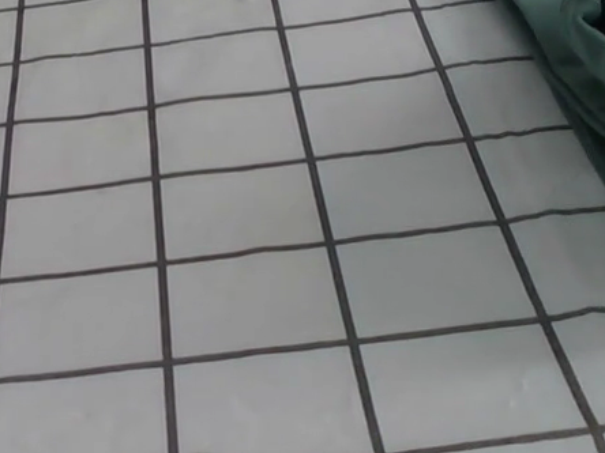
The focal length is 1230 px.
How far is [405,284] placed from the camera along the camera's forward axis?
1.098 feet

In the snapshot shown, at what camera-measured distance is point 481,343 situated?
318 mm

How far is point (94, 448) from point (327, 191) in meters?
0.113

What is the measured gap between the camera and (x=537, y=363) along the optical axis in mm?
313

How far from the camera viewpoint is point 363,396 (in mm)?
305

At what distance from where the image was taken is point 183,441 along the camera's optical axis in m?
0.294

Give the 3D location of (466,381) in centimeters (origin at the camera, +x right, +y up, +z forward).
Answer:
(4.0, -3.8, 30.8)

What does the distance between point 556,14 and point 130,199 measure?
0.504ft

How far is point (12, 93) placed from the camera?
0.414 m

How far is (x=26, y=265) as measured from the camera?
34.4 centimetres

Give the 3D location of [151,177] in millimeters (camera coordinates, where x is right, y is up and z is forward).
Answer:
(-46, 15, 375)

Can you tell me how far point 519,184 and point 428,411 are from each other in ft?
0.306

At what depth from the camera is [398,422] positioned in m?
0.298

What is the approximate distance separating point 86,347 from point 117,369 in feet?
0.042

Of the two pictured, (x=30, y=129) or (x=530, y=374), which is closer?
(x=530, y=374)

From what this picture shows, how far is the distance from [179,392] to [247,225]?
6.6 centimetres

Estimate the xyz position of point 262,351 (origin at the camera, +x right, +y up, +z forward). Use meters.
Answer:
(-0.010, -0.032, 0.317)

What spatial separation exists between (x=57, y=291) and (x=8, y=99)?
0.102 meters

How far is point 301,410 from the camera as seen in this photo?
302mm
